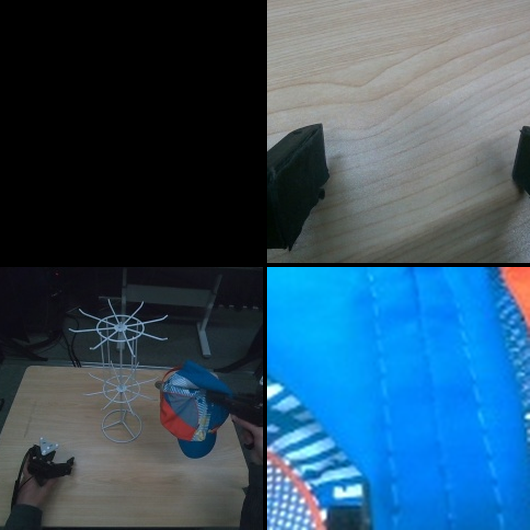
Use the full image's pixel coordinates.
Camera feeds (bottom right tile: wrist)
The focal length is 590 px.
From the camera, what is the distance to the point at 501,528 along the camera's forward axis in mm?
73

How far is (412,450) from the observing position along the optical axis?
0.08m

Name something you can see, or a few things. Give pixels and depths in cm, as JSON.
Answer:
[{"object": "cap", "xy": [422, 395], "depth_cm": 8.1}]

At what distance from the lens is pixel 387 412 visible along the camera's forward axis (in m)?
0.08

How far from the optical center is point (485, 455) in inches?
3.01

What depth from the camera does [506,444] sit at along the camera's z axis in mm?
77

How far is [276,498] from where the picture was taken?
11.8 centimetres

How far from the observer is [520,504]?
0.244ft

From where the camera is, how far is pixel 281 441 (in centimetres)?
11.6
